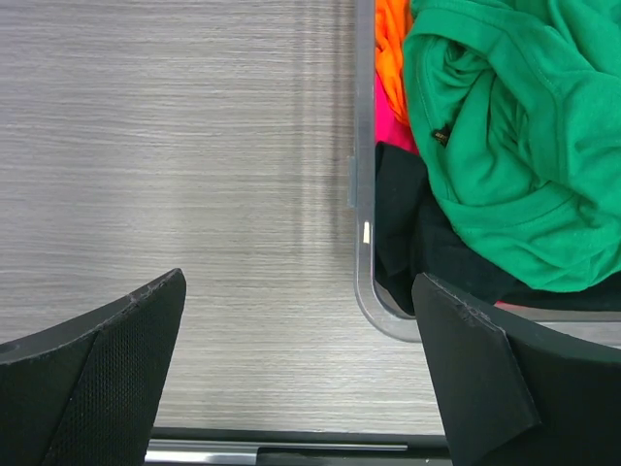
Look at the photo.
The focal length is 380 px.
[request] Am I right that pixel (242, 311) is closer to the camera than pixel (524, 375), or not? Write 1 for yes and 0 for no.
[reply] 0
[request] Can you see whether pixel (57, 50) or the green shirt @ (525, 137) is farther from the camera? Tell me briefly.
[reply] The farther one is pixel (57, 50).
[request] Find the distance between pixel (413, 405) and the camera. Tell me briefly.
[reply] Estimated at 34.1 cm.
[request] In the actual world, pixel (413, 405) is how far from pixel (201, 376)? Tell me briefly.
[reply] About 19.4 cm, straight-line.
[request] What's the range from the camera to pixel (297, 215)? Tell me briefly.
[reply] Depth: 34.5 cm.
[request] please estimate depth for pixel (201, 376)
Tell me briefly.
[reply] Approximately 34.3 cm.
[request] Tell me the distance from the viewpoint to pixel (126, 258). Tell me briefly.
[reply] I'd say 34.5 cm.
